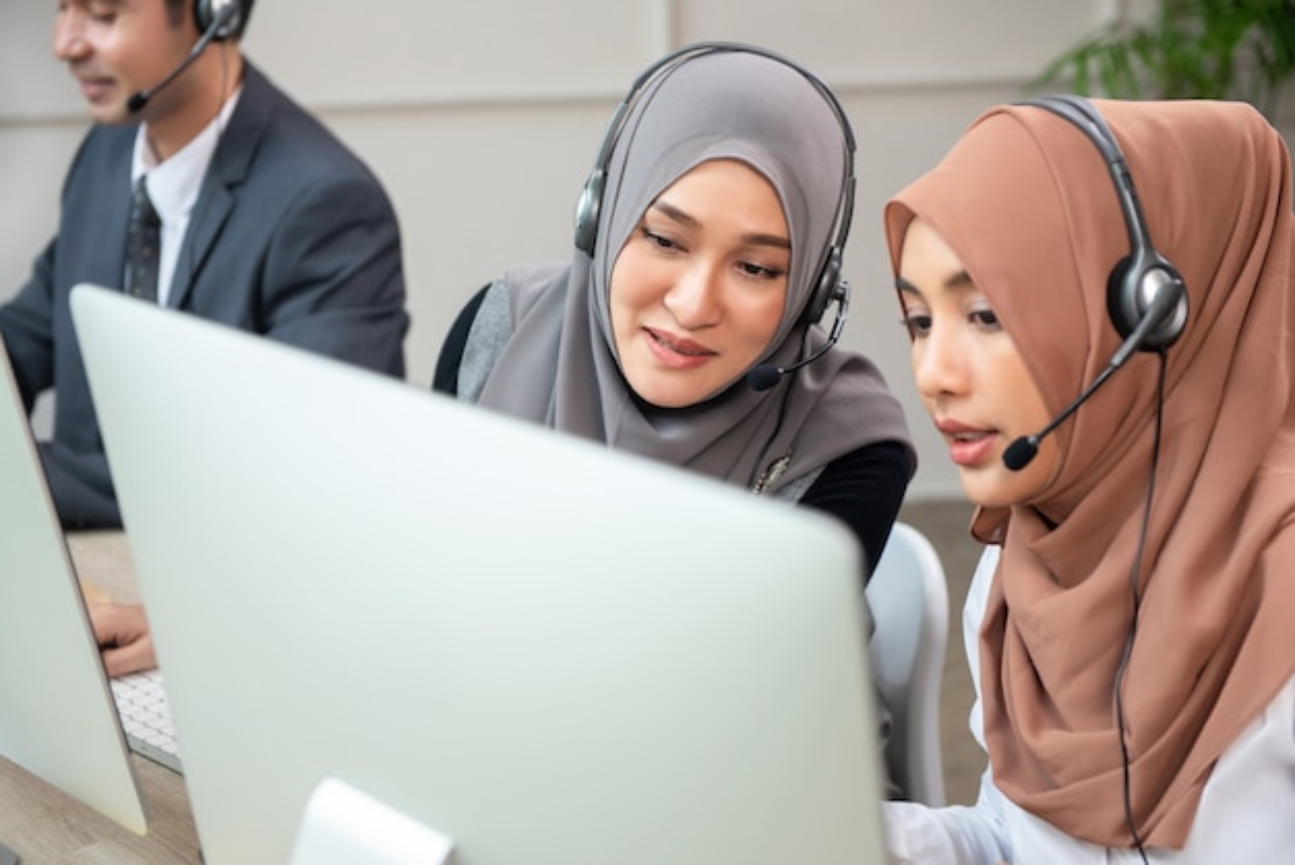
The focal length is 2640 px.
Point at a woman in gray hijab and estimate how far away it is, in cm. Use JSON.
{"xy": [706, 296], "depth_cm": 186.1}
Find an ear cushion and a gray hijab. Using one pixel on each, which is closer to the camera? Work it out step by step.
Ear cushion: pixel (1140, 299), depth ≈ 162.4 cm
Gray hijab: pixel (578, 288), depth ≈ 206.8 cm
Compare the depths: 162.4 < 206.8
Closer to the camera: ear cushion
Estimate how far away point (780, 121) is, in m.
1.905
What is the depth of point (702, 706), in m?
1.229
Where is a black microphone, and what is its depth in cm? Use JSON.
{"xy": [1116, 361], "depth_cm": 162.9}
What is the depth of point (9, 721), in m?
1.643
